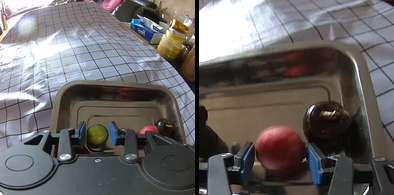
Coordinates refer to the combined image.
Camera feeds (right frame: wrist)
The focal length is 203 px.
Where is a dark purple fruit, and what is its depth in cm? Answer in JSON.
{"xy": [326, 120], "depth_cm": 16.1}
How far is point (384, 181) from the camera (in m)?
0.065
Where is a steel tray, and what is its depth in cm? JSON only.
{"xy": [362, 71], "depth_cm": 17.6}
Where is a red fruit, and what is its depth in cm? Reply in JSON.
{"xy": [280, 150], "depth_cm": 12.8}
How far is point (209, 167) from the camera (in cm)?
8.2
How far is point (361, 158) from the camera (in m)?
0.144
